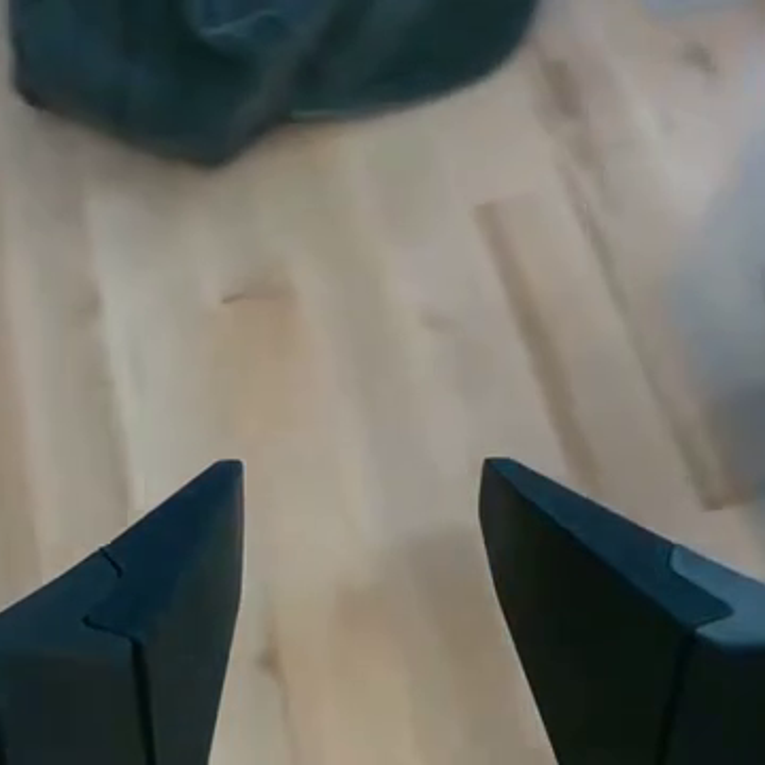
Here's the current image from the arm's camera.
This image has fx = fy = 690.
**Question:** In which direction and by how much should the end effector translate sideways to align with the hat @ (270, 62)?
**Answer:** Left by 29 mm

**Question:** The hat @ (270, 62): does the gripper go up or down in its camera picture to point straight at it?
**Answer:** Up

